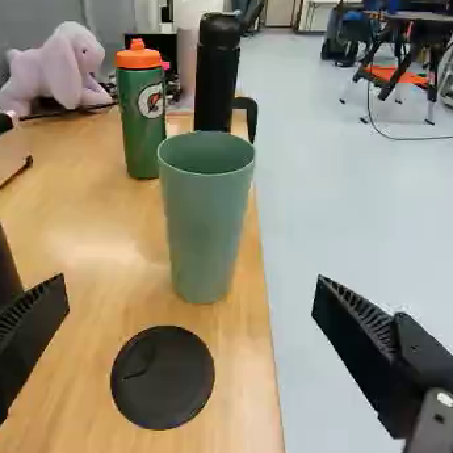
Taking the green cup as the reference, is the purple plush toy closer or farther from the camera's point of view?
farther
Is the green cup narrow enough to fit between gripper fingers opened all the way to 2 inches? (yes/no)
no
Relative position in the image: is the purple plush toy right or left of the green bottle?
left
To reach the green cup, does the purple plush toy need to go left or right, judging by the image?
right
